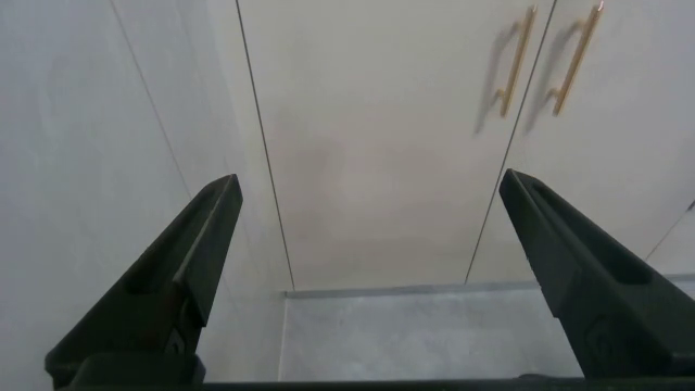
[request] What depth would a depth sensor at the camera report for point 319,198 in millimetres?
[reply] 627 millimetres.
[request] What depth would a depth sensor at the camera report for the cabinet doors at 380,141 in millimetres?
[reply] 557 millimetres.
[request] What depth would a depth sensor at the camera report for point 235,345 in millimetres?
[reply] 479 millimetres.
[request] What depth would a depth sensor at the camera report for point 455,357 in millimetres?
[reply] 792 millimetres.
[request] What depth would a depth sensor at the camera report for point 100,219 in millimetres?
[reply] 215 millimetres.
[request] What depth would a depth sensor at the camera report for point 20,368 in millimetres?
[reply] 161 millimetres.
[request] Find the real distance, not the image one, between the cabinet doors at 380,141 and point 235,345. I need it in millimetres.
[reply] 365 millimetres.
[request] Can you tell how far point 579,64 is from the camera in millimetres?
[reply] 467 millimetres.
